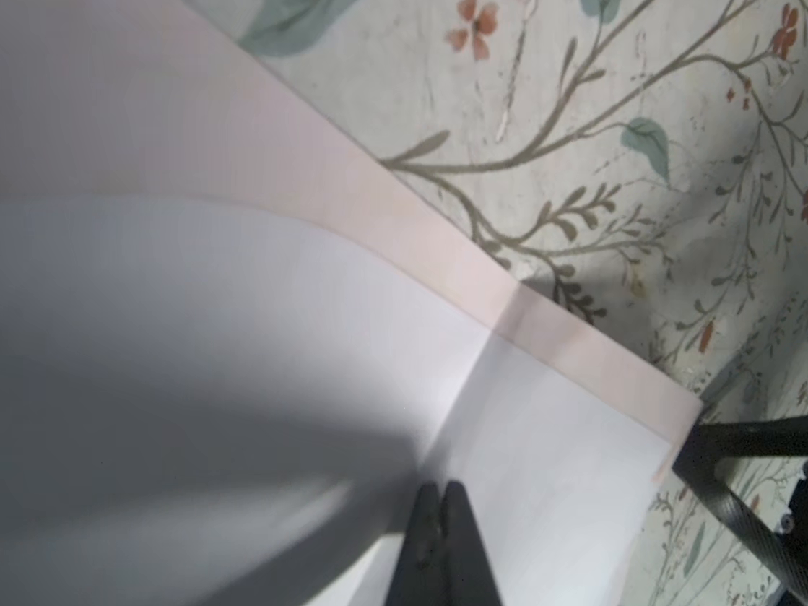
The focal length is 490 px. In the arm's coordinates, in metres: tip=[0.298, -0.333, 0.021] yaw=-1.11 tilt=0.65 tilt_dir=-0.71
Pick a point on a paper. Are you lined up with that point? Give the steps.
Paper: at (195, 361)
Going straight down, the gripper lands at: (416, 494)
Error right in the picture ≈ -0.037 m
Error up in the picture ≈ 0.040 m
Picture right, in the arm's axes = (cos(yaw), sin(yaw)) = (cos(-1.11), sin(-1.11)) = (0.445, -0.896)
Picture up, in the arm's axes = (-sin(yaw), cos(yaw)) = (0.896, 0.445)
Move = error right × picture right + error up × picture up = -0.037 × (0.445, -0.896) + 0.040 × (0.896, 0.445) = (0.019, 0.051) m
Target = tip + move = (0.298, -0.333) + (0.019, 0.051) = (0.317, -0.282) m
Distance to move = √(0.019² + 0.051²) = 0.054 m
Lined up (within 0.02 m)? 0.054 ≥ 0.02, so no
